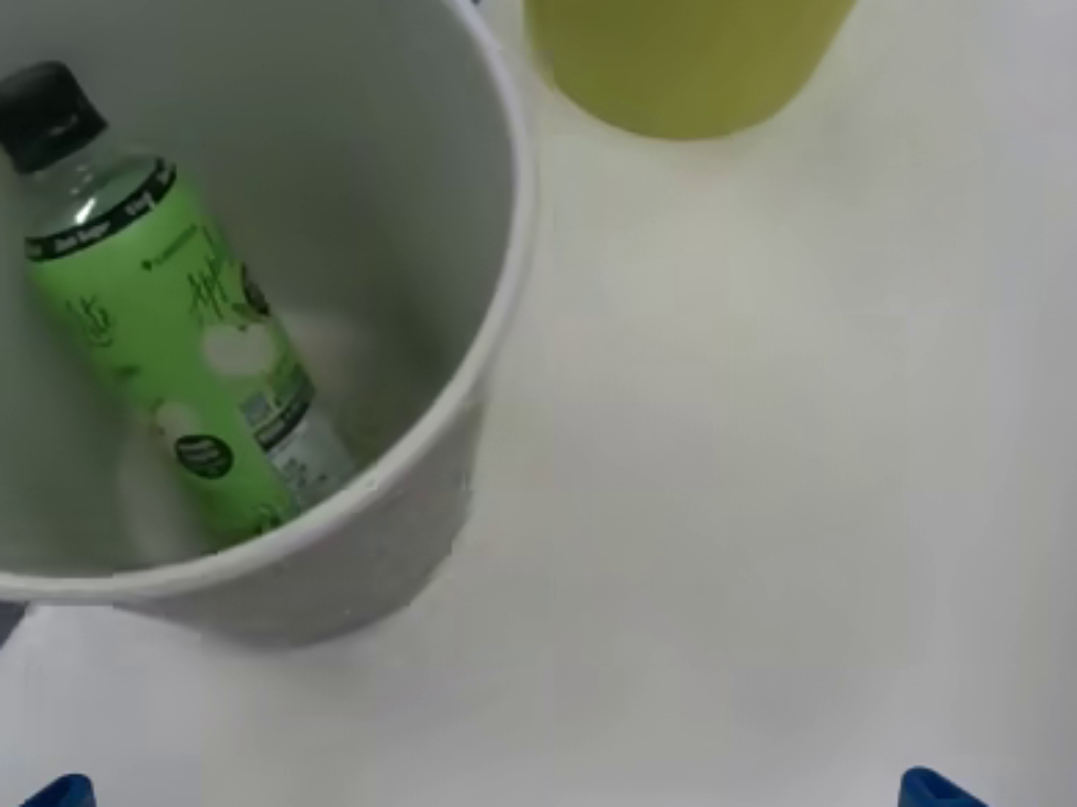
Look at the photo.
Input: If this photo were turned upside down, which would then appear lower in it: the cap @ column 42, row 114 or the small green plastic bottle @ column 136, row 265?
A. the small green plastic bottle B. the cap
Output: B
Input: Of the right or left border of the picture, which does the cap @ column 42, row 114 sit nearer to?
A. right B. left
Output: B
